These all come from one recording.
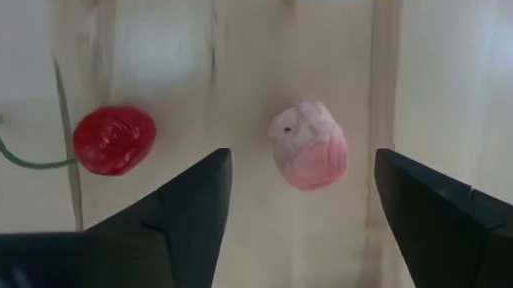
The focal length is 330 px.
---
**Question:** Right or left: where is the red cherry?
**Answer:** left

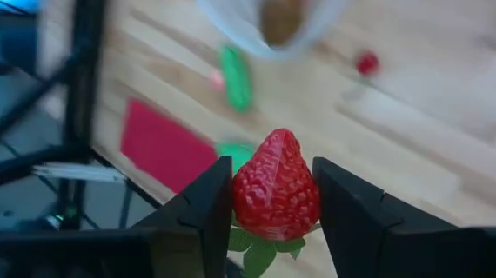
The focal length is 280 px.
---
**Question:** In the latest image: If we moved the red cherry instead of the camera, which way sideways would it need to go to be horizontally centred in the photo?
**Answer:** left

